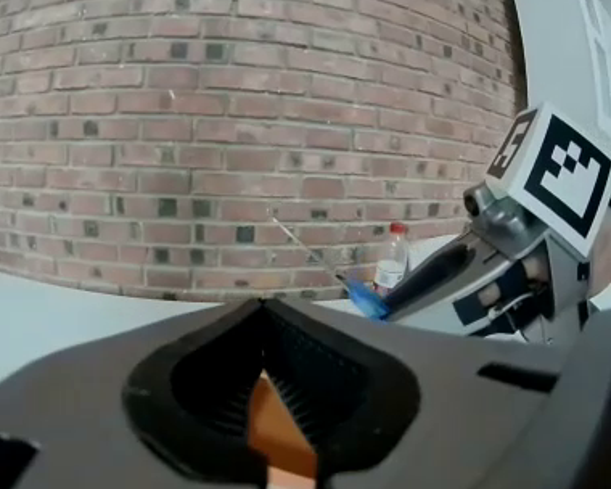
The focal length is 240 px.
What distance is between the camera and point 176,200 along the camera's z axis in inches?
18.81

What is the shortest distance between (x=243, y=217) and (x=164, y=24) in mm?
481

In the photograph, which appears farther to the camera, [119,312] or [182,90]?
[119,312]

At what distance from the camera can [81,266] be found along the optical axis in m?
0.462

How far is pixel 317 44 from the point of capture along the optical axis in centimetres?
43.8

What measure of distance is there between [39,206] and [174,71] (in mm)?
480

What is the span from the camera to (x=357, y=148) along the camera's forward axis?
0.562 m

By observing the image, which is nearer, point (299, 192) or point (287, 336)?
point (287, 336)

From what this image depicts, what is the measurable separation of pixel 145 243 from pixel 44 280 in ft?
1.135

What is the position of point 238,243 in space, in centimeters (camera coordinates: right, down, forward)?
(-15.5, 0.1, 55.9)

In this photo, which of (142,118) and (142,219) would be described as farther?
(142,219)

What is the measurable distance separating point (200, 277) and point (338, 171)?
0.422 m

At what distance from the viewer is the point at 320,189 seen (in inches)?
22.44

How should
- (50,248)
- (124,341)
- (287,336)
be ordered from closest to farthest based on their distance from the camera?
(124,341), (287,336), (50,248)

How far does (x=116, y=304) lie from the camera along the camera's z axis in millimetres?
476

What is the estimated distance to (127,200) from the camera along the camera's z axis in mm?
443

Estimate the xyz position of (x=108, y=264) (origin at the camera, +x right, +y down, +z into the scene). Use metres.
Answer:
(-0.469, 0.075, 0.483)

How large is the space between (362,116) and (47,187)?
0.796m

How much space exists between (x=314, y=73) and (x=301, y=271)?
0.484m

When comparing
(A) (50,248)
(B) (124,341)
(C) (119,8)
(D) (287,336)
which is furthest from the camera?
(A) (50,248)

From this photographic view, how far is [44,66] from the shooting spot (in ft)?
0.825

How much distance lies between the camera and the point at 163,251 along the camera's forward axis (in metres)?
0.512

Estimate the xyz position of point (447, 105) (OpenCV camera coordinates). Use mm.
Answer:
(435, -374, 602)
